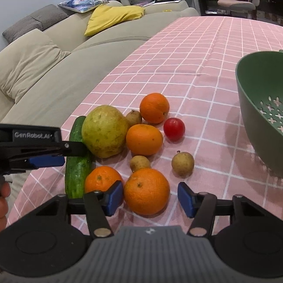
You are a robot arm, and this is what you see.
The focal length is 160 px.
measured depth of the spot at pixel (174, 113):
0.241 m
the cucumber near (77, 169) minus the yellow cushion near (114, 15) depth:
-0.747 m
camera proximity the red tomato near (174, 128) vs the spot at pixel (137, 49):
The red tomato near (174, 128)
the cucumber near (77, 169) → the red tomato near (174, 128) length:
0.130 m
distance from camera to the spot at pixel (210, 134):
0.199 m
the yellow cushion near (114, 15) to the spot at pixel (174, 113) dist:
1.167 m
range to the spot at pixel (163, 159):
0.199 m
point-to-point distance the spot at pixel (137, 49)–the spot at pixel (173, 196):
0.481 m
